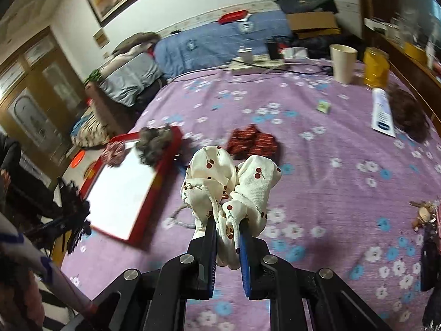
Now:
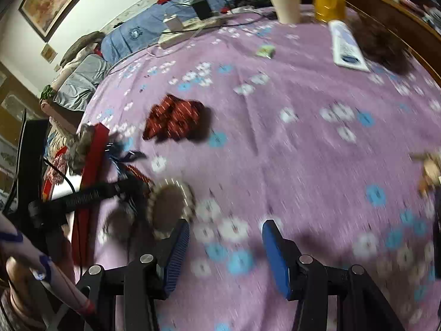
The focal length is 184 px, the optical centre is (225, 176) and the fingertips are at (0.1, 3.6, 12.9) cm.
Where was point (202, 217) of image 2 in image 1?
[272, 221]
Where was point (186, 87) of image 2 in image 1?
[260, 120]
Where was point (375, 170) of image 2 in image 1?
[386, 208]
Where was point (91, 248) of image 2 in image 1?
[151, 232]
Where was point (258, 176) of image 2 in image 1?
[312, 199]
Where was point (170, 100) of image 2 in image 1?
[253, 129]
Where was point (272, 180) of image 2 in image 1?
[322, 203]
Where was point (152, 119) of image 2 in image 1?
[236, 140]
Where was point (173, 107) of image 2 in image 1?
[256, 135]
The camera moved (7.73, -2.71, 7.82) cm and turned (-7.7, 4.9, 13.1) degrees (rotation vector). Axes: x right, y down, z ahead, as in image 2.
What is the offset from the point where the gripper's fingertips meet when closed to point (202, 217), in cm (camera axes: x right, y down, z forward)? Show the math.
Same point in image 1: (272, 221)
Lens distortion: small
Without the rotation = (272, 221) rotated by (7.7, -4.9, -13.1) degrees = (261, 186)
Shift in x = 261 - 202 = 59 px
Pixels from centre = 261 - 225 = 36 px
Depth = (focal length · move right - pixels from centre · move ahead) / shift = (184 · 7.73 - 36 · 7.82) / 59 = (1422.32 - 281.52) / 59 = 1140.8 / 59 = 19.3 cm
Right of the camera ≈ -2.4 cm
Down from the camera ≈ 4.5 cm
Offset = (right, down, depth) - fingertips = (-2.4, 4.5, 19.3) - (0.1, 3.6, 12.9) = (-2.5, 0.9, 6.4) cm
Between the fingers? no
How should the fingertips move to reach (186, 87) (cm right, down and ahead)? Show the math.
Same point in image 1: (260, 120)
Lens distortion: too large to triangulate
Depth by eye ≈ 29.2 cm
Right of the camera ≈ -6.9 cm
Down from the camera ≈ -15.7 cm
Offset = (right, down, depth) - fingertips = (-6.9, -15.7, 29.2) - (0.1, 3.6, 12.9) = (-7.0, -19.3, 16.3) cm
Between the fingers? no
